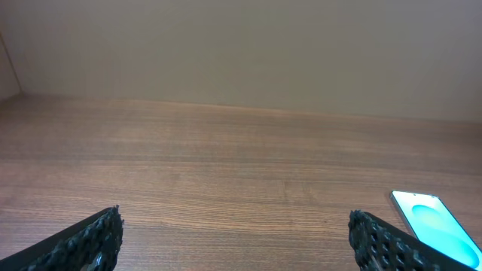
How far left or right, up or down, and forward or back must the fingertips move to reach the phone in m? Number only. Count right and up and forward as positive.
+0.256, -0.176, +0.165
